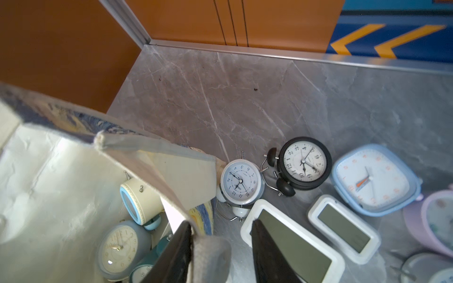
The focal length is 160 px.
Prompt: If the gripper must move toward the smaller digital clock at pixel (343, 230), should it shift left or right in this view?
Response: right

Prompt: Answer false or true: the blue square clock at pixel (375, 179) is to the right of the black bell clock at pixel (304, 162).
Response: true

Prompt: Someone meant to say 'the left one' of the blue square clock at pixel (375, 179) and the white bell clock at pixel (241, 181), as the camera sees them, but said 'the right one' by mistake. Which did they intend, the blue square clock at pixel (375, 179) or the white bell clock at pixel (241, 181)?
Response: the white bell clock

Prompt: Moving the smaller digital clock at pixel (343, 230) the least distance sideways to touch a side border, which border, left or right, would it touch?
Response: right

Prompt: To reach the black bell clock at pixel (304, 162) from the image centre, should the gripper move away from or towards the image's left edge?
Response: away from

